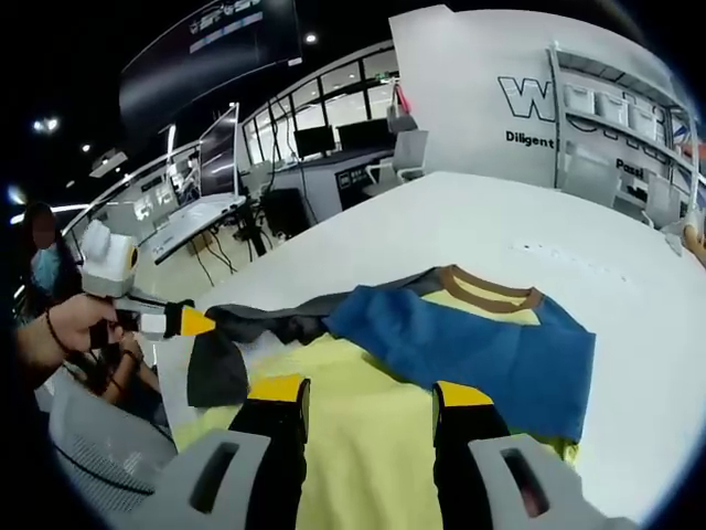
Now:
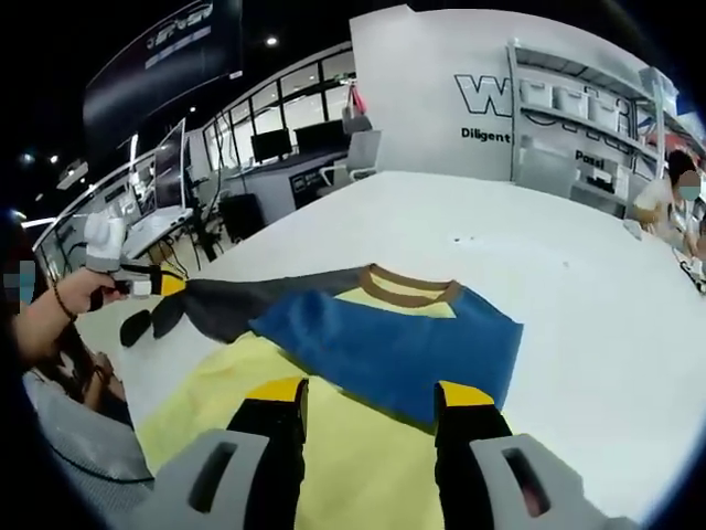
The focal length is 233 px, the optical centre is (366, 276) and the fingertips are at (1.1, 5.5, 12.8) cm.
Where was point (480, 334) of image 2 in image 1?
[562, 343]
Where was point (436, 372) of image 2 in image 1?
[522, 382]
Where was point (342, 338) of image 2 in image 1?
[434, 342]
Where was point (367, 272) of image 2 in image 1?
[450, 273]
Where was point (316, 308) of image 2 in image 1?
[402, 309]
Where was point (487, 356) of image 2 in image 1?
[568, 366]
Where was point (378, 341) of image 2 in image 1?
[470, 347]
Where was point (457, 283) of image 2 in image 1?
[537, 290]
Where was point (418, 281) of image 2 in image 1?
[500, 286]
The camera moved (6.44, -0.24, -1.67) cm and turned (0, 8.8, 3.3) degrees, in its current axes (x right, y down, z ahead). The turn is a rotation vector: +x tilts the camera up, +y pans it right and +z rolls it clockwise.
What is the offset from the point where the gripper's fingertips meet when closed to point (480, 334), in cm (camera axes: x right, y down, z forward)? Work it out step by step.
Same point in image 1: (562, 343)
Lens distortion: too large to triangulate
Estimated depth: about 23.3 cm
Right of the camera: about 12.8 cm
Down from the camera: about 6.4 cm
From the fingertips = (right, down, depth) - fingertips = (12.8, 6.4, 23.3) - (1.1, 5.5, 12.8) = (11.7, 0.9, 10.5) cm
Would closing now pinch that exact spot? no
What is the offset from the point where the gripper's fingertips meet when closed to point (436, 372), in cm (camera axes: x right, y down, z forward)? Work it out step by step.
Same point in image 1: (522, 382)
Lens distortion: too large to triangulate
Estimated depth: about 20.3 cm
Right of the camera: about 6.7 cm
Down from the camera: about 9.2 cm
From the fingertips = (right, down, depth) - fingertips = (6.7, 9.2, 20.3) - (1.1, 5.5, 12.8) = (5.6, 3.7, 7.5) cm
Would closing now pinch that exact spot? no
